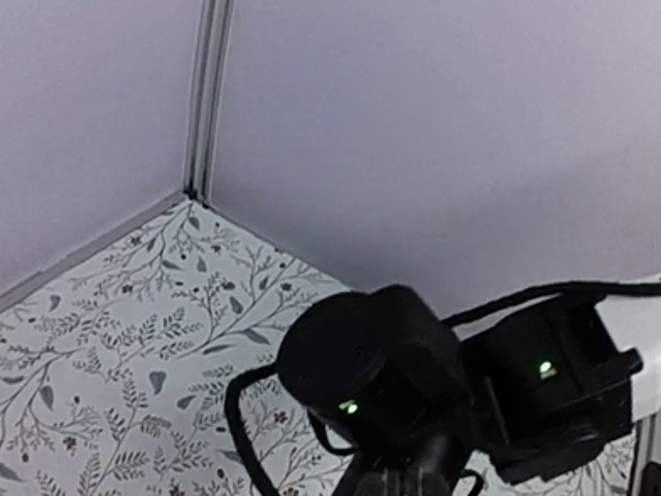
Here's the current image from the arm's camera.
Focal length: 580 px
Can you estimate how far the surface at (329, 366) is from the surface at (442, 274)? (in centimetres)
Approximately 52.9 centimetres

How much distance separates the camera from the surface at (265, 149)? (in centimetres)
Approximately 80.5 centimetres

Range to the surface at (442, 274)? (in centimetres)
Approximately 75.1 centimetres

The surface at (58, 196) — depth? (in centimetres)
Approximately 64.7 centimetres

Please tell me the depth of the surface at (292, 184) as seen from the camera. (in centimetres)
Approximately 80.9 centimetres

Who is nearer to the camera, the surface at (545, 120) or the surface at (329, 366)?
The surface at (329, 366)

